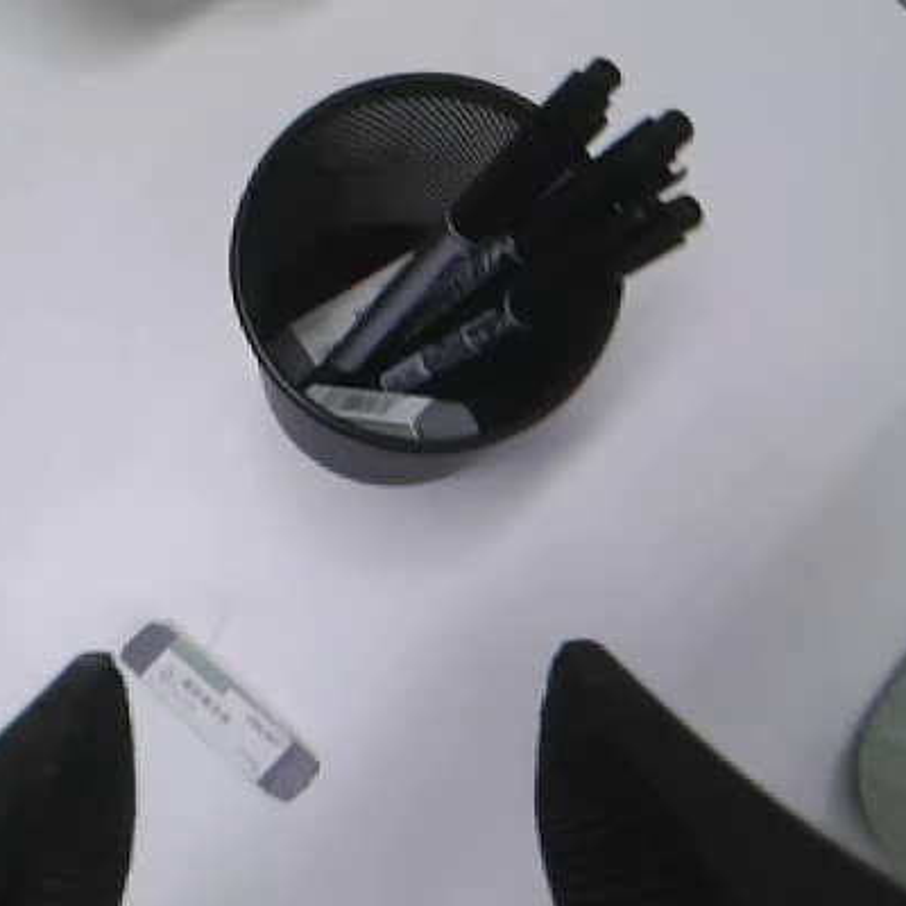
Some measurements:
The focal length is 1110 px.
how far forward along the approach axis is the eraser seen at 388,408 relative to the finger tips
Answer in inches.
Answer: 5.6
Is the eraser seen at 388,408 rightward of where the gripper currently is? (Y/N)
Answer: Y
